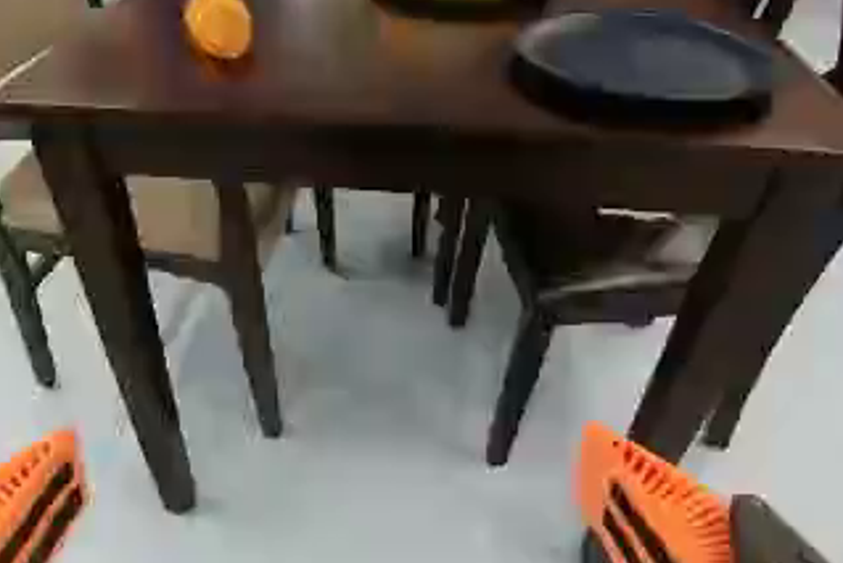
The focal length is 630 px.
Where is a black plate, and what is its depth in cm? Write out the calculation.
Position in the image: (656, 67)
Edges: (516, 59), (772, 72)
Size in the image = sqrt((772 - 516)^2 + (72 - 59)^2) = 256 px
Physical size ≈ 24.4 cm
Depth = focal length * physical size / size in the image = 630 * 24.4 / 256 = 60.0 cm
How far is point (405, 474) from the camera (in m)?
1.095
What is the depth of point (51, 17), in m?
1.034
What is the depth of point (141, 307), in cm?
75.4
